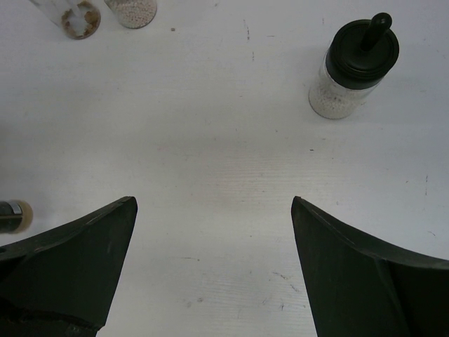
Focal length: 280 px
<question>Give the straight-line distance between the black cap and the tool tip. (Unit: millimetres) Tell me briefly.</question>
<answer>215 millimetres in a straight line.</answer>
